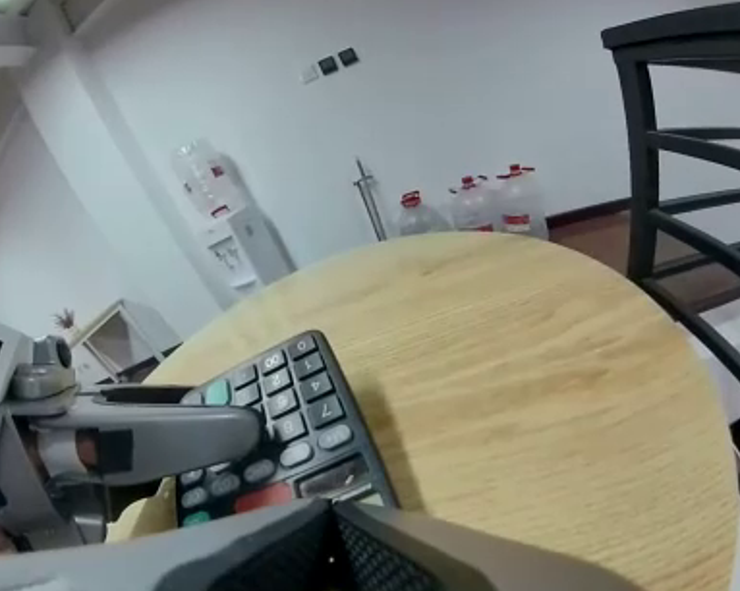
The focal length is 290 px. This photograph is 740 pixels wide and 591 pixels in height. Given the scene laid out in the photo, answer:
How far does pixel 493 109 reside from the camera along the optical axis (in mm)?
1548

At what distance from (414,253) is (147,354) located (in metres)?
2.837

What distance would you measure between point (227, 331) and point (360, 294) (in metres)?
0.206

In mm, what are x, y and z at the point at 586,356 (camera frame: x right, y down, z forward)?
(145, 34, 172)

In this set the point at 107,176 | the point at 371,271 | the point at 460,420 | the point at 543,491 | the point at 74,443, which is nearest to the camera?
the point at 74,443

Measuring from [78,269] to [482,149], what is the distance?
306.6 centimetres

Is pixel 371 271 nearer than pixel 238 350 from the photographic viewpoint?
No

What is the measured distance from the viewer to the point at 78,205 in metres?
1.547

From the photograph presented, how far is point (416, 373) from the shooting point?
0.686 feet

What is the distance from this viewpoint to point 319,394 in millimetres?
146

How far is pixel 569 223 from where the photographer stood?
6.024 ft

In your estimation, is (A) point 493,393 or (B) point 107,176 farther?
(B) point 107,176

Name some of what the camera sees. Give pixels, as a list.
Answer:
- calculator (277, 423)

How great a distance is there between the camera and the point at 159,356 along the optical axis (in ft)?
7.101

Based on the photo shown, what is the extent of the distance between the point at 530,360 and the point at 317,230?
5.705 feet

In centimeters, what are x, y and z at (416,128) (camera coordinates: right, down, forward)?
(27.0, -93.9, 159.7)

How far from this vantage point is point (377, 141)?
5.317 ft

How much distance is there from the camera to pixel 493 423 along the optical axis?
0.503ft
